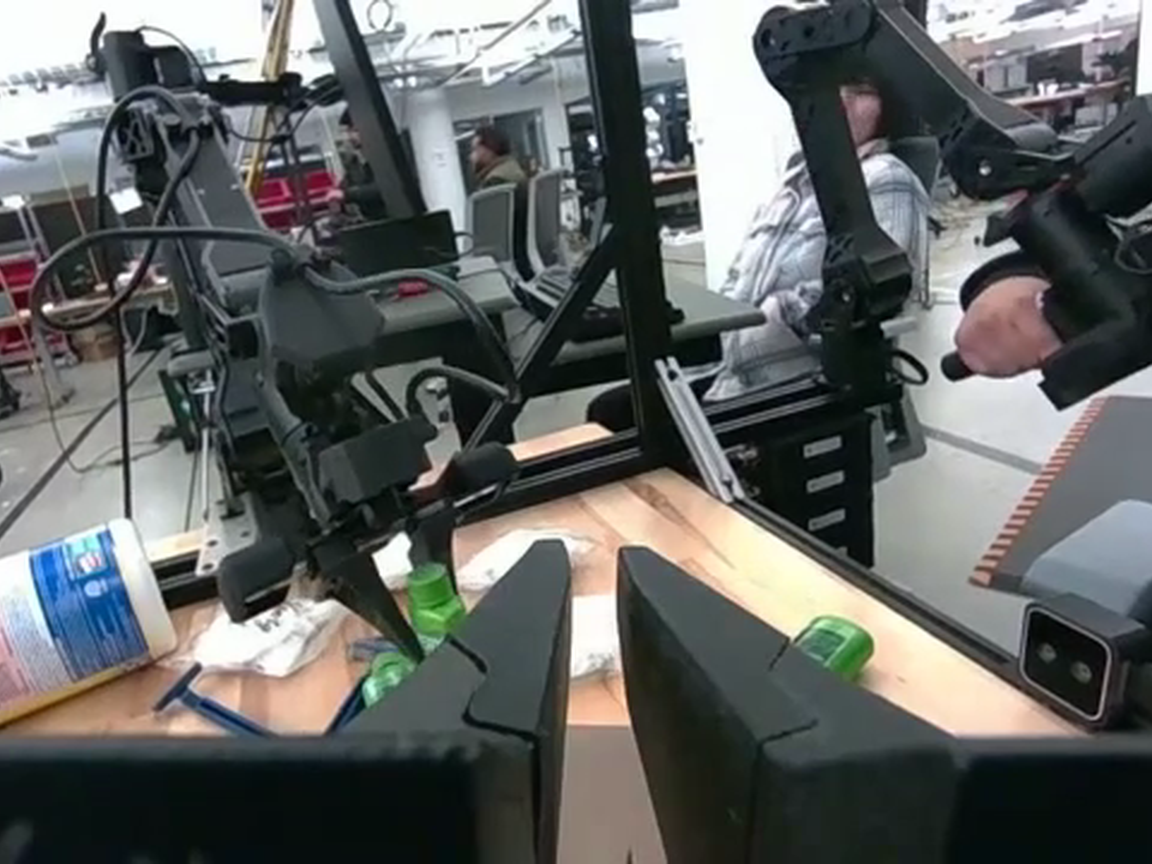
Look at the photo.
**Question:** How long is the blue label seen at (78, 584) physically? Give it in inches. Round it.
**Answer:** 4 inches

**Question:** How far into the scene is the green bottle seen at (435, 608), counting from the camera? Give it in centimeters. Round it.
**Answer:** 43 centimeters

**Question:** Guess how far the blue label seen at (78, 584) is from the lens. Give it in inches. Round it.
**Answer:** 21 inches

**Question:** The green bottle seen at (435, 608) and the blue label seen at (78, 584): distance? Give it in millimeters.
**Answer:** 269 millimeters

